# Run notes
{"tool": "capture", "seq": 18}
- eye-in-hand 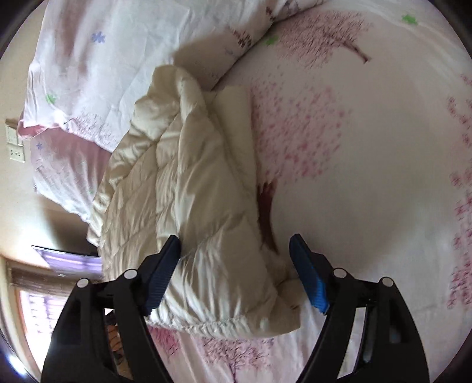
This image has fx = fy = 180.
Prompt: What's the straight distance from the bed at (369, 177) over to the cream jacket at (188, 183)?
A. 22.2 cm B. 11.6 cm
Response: B

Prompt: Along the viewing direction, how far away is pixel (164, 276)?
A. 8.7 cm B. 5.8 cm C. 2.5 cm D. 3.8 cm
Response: A

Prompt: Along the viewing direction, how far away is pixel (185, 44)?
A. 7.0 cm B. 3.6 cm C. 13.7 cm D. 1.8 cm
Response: C

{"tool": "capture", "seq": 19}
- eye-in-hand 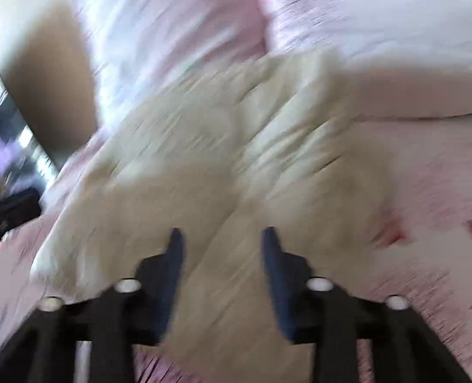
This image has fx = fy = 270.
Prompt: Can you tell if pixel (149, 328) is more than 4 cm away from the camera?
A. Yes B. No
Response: A

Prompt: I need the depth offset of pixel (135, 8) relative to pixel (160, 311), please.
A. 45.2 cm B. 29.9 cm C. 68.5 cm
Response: B

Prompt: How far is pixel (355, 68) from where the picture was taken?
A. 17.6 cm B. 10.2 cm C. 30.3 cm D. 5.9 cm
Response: C

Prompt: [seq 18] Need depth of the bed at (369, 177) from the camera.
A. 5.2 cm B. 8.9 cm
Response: B

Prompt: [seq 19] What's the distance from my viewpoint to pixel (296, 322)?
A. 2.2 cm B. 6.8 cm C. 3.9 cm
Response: B

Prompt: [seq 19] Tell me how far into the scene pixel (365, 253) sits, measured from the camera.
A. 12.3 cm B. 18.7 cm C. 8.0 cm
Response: B

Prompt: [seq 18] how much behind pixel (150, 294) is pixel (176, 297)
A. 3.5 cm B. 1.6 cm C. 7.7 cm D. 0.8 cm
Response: A

